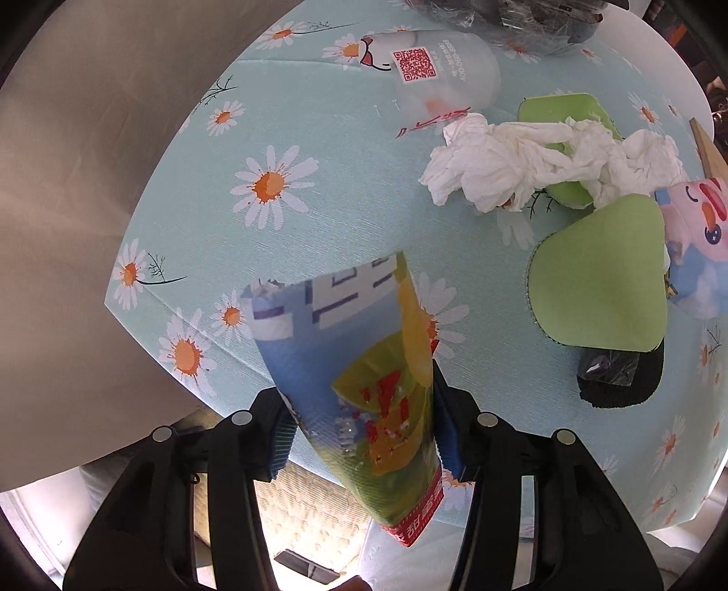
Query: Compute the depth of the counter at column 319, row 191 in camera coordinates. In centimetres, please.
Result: The camera is 16.8 cm from the counter at column 319, row 191.
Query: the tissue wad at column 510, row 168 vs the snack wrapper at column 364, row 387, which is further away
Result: Probably the tissue wad.
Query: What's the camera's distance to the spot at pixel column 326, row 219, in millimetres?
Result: Roughly 166 mm from the viewpoint.
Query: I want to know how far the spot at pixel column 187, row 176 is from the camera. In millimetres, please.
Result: Somewhere near 186 mm.
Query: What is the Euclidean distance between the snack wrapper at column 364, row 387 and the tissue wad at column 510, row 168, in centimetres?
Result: Around 12.1 cm, point to point.
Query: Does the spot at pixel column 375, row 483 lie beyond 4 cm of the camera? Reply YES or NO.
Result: YES
